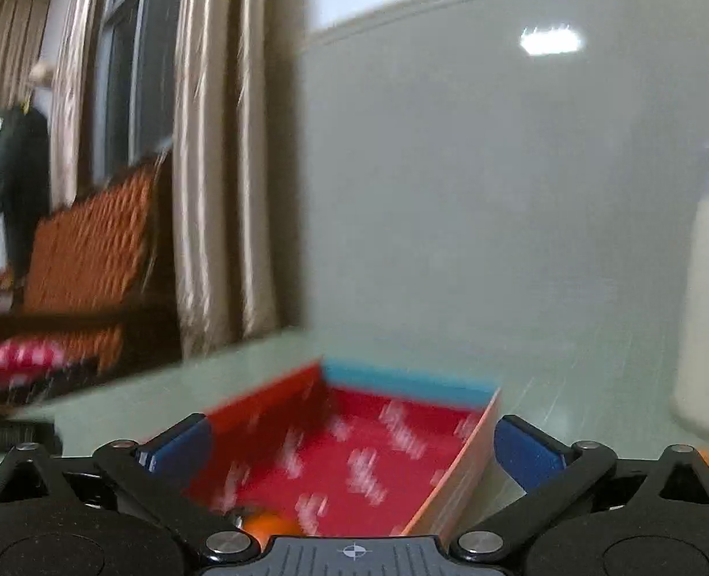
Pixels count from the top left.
### How far is the spot at (228, 249) from me, looking through this camera (cm)?
I'd estimate 71.0 cm.

### In the actual world, the spot at (196, 31) is how far from the spot at (425, 527) (cm)?
About 84.4 cm, straight-line.

### Report the depth value at the spot at (279, 40). (Unit: cm)
The depth is 74.3 cm.

### Compared with the spot at (196, 31), is the spot at (169, 410) farther from the camera?
No

### Determine the distance from the spot at (169, 410) to the spot at (400, 15). (Unit: cm)
About 62.9 cm apart.

